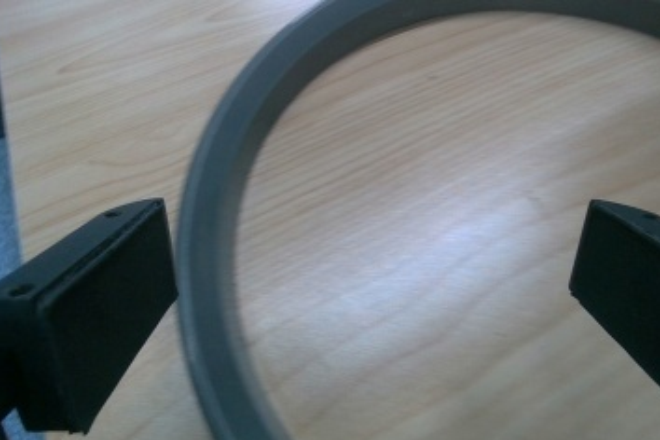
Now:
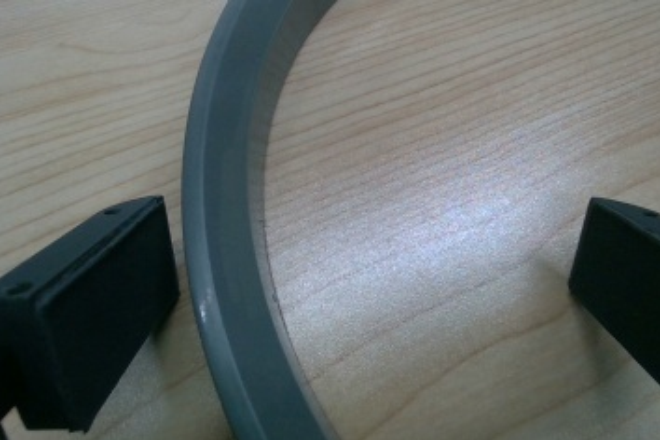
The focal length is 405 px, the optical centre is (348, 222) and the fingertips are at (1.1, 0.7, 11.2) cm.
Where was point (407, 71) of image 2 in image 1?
[338, 160]
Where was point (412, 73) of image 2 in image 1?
[342, 161]
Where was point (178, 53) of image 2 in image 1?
[173, 160]
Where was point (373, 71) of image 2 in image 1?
[314, 162]
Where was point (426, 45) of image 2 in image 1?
[352, 138]
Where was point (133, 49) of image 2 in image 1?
[142, 160]
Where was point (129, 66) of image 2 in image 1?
[139, 173]
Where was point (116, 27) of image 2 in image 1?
[130, 144]
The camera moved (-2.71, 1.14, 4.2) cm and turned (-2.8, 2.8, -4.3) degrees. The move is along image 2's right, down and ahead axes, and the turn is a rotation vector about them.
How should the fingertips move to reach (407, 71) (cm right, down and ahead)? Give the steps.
In image 1: (338, 160)
Lens distortion: small
Corrected for the turn = (338, 160) rotated by (2.8, -2.8, 4.3) degrees = (323, 138)
Parallax in x = 323 − 407 = -84 px
Pixels from centre = 323 − 348 = -25 px
Depth = (focal length × move right − pixels from centre × move ahead) / parallax = (405 × (-2.71) − (-25) × 4.2) / (-84) = (-1097.55 − (-105)) / (-84) = -992.55 / (-84) = 11.8 cm
Right of the camera = (x − centre x) × depth / focal length = (407 − 348) × 11.8 / 405 = 1.7 cm
Down from the camera = (y − centre y) × depth / focal length = (71 − 222) × 11.8 / 405 = -4.4 cm
Offset = (right, down, depth) − fingertips = (1.7, -4.4, 11.8) − (1.1, 0.7, 11.2) = (0.6, -5.1, 0.6) cm
If I closed now, would that point be between the fingertips? no
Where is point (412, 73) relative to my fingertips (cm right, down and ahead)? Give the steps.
In image 1: (342, 161)
Lens distortion: small
Corrected for the turn = (342, 161) rotated by (2.8, -2.8, 4.3) degrees = (327, 139)
Parallax in x = 327 − 412 = -85 px
Pixels from centre = 327 − 348 = -21 px
Depth = (focal length × move right − pixels from centre × move ahead) / parallax = (405 × (-2.71) − (-21) × 4.2) / (-85) = (-1097.55 − (-88.2)) / (-85) = -1009.35 / (-85) = 11.9 cm
Right of the camera = (x − centre x) × depth / focal length = (412 − 348) × 11.9 / 405 = 1.9 cm
Down from the camera = (y − centre y) × depth / focal length = (73 − 222) × 11.9 / 405 = -4.4 cm
Offset = (right, down, depth) − fingertips = (1.9, -4.4, 11.9) − (1.1, 0.7, 11.2) = (0.8, -5.1, 0.7) cm
If I closed now, would that point be between the fingertips? no
